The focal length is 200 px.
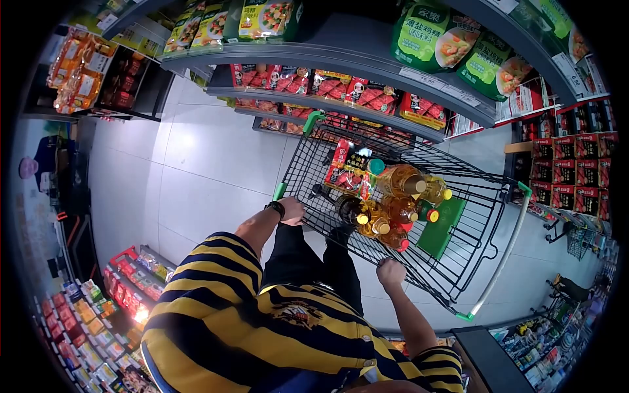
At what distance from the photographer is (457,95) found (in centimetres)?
32.4

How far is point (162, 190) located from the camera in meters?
1.454

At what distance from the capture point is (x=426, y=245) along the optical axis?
74.5 cm

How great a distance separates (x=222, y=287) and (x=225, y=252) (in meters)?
0.065

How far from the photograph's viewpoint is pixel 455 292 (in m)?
0.522

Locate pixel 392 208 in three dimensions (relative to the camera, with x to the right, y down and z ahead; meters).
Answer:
(0.319, 0.062, 0.809)

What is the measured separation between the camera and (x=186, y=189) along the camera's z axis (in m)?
1.454

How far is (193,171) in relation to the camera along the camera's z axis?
1449mm

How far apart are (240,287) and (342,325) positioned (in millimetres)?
138

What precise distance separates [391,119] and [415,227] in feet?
1.608

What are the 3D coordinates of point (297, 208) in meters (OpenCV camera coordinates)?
(-0.059, 0.043, 0.626)

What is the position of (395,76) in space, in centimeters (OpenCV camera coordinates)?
(17.0, -25.5, 36.0)

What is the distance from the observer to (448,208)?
0.696 m

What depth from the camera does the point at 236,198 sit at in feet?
4.695

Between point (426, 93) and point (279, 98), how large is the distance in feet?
1.705

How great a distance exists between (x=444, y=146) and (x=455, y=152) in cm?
13.3

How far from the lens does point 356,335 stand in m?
0.204
